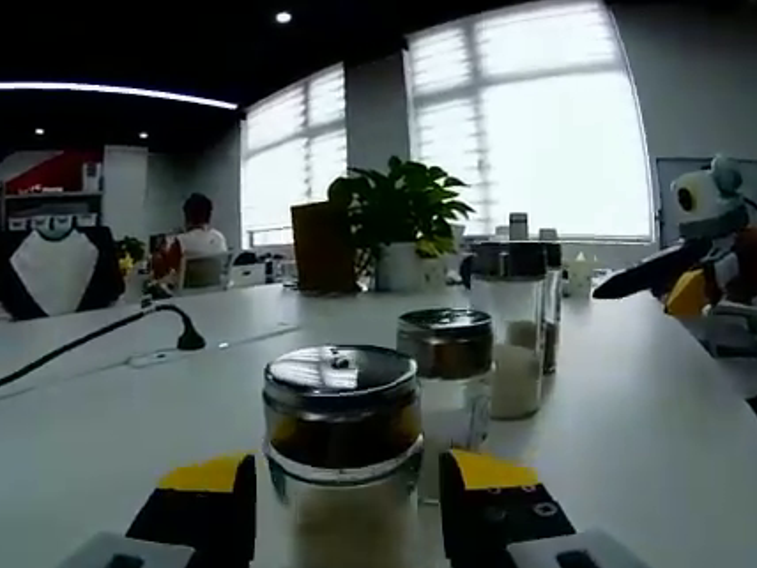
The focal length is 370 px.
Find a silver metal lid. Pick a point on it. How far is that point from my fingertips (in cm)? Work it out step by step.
Where the fingertips would meet: pixel (344, 436), depth ≈ 12.4 cm
Silver metal lid: pixel (448, 342), depth ≈ 14.5 cm
Forward = object depth - fingertip depth = 14.5 - 12.4 = 2.1 cm
Right of the fingertips ≈ 4.1 cm
Down from the fingertips ≈ -3.1 cm
Total distance = √(forward² + right² + down²) = √(2.1² + 4.1² + (-3.1)²) = 5.6 cm
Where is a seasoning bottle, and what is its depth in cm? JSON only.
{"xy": [506, 289], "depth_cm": 21.9}
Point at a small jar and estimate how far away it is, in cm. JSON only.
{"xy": [342, 402], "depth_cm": 8.2}
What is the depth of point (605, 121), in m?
1.759
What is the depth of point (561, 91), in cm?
190.5
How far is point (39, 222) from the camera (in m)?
3.267
